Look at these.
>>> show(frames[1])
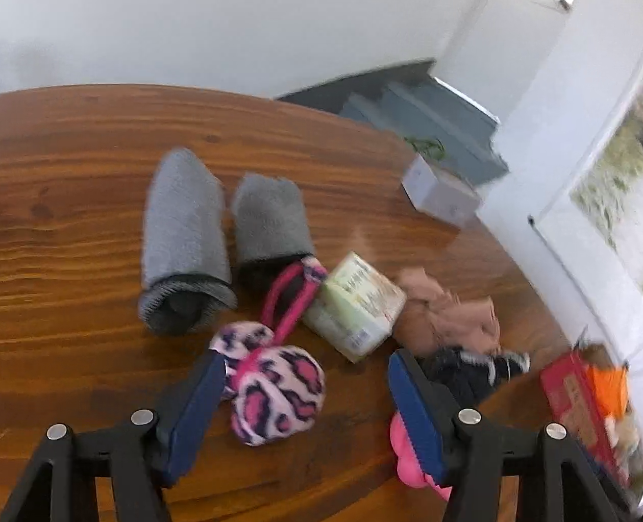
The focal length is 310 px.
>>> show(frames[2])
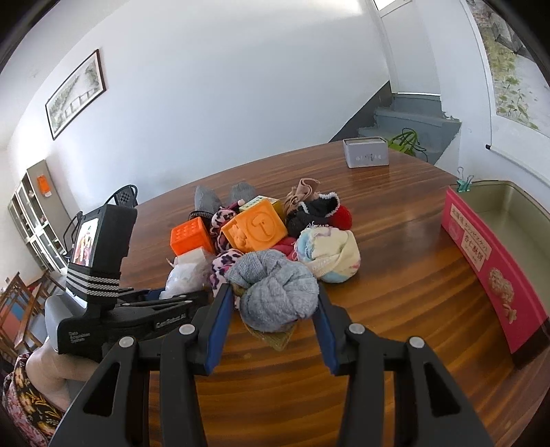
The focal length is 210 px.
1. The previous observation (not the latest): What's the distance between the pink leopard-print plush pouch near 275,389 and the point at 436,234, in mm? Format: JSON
{"result_mm": 340}
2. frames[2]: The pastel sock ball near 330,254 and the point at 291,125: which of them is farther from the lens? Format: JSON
{"result": "point at 291,125"}
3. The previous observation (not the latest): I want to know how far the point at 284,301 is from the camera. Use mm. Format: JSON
{"result_mm": 191}
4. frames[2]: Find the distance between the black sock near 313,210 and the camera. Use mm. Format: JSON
{"result_mm": 232}
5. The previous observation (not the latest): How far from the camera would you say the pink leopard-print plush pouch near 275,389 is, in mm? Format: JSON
{"result_mm": 135}
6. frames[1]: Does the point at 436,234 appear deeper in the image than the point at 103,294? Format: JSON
{"result": true}
